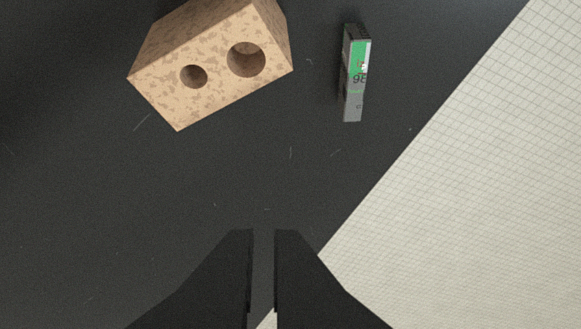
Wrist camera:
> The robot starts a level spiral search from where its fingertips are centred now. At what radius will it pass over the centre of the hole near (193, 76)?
3 cm.
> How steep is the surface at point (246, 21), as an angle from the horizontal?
0 degrees.
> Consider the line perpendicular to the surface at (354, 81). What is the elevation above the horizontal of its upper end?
90 degrees.
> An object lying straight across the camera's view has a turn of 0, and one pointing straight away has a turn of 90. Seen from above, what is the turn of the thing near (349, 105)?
90 degrees.
